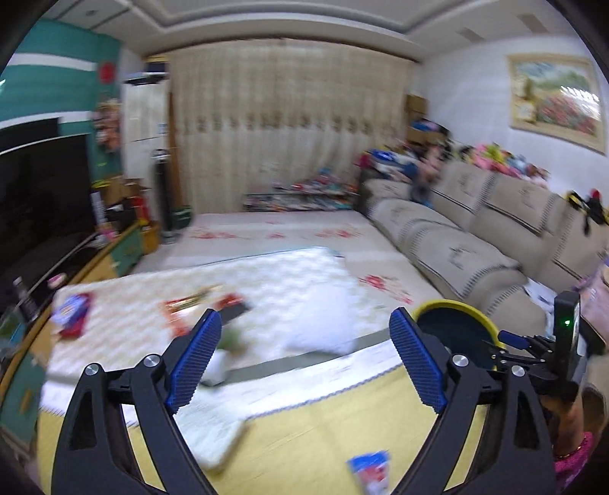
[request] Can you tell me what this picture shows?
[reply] A black gripper with blue pads is held in front of a living room with mats spread on the floor, a long sofa, a television, closed curtains and many toys and other items scattered about.
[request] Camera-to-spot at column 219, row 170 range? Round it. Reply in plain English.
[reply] It's roughly 2.6 m from the lens.
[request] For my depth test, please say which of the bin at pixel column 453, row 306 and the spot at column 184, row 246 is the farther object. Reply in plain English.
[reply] That's the spot at column 184, row 246.
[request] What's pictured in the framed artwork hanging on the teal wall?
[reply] The framed picture is on the white wall, and it looks like a landscape with flowers.
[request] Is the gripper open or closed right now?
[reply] The gripper is open.
